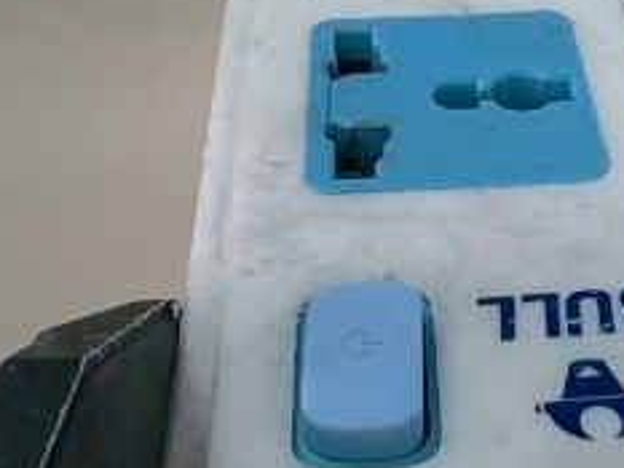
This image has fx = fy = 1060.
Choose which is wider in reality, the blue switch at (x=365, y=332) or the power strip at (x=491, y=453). the power strip
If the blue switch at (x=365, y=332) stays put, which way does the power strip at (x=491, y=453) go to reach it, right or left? left
